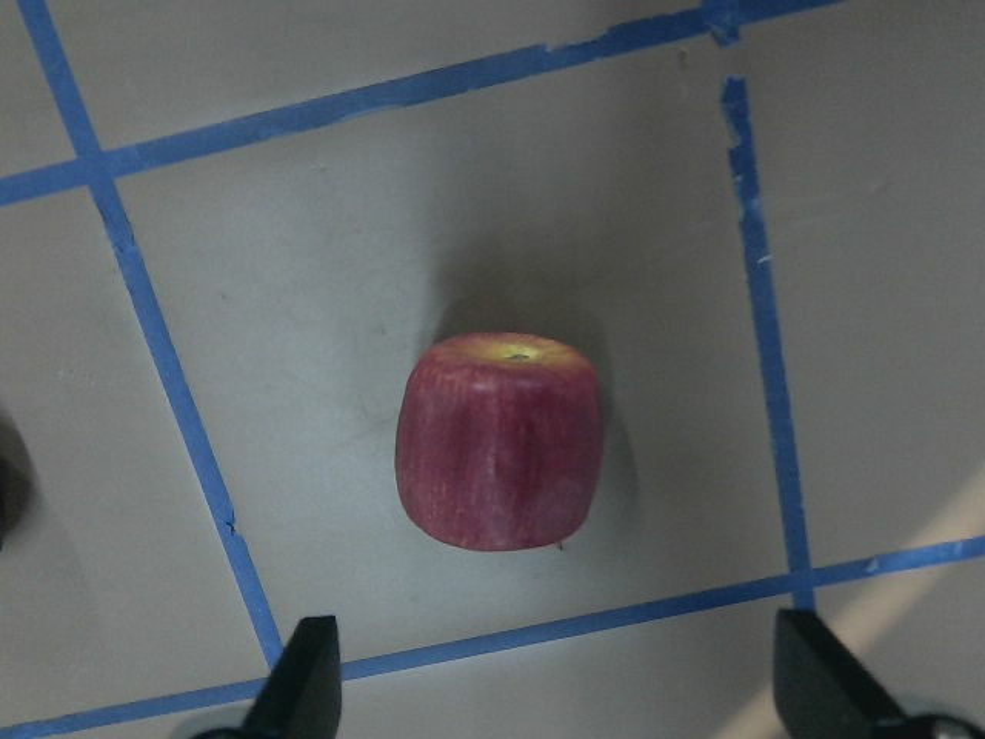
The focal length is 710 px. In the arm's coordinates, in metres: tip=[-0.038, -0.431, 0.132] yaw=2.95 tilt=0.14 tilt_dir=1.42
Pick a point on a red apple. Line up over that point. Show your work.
Red apple: at (500, 414)
Spot straight below the gripper: (534, 494)
Offset right in the picture: about -0.011 m
Offset up in the picture: about 0.027 m
Picture right, in the arm's axes = (cos(yaw), sin(yaw)) = (cos(2.95), sin(2.95)) = (-0.982, 0.190)
Picture up, in the arm's axes = (-sin(yaw), cos(yaw)) = (-0.190, -0.982)
Move = offset right * picture right + offset up * picture up = -0.011 * (-0.982, 0.190) + 0.027 * (-0.190, -0.982) = (0.006, -0.029) m
Goal = tip + move = (-0.038, -0.431) + (0.006, -0.029) = (-0.032, -0.460) m
Distance to move = sqrt(0.006^2 + (-0.029)^2) = 0.030 m
Lined up before moving (within 0.02 m)? 0.030 >= 0.02, so no
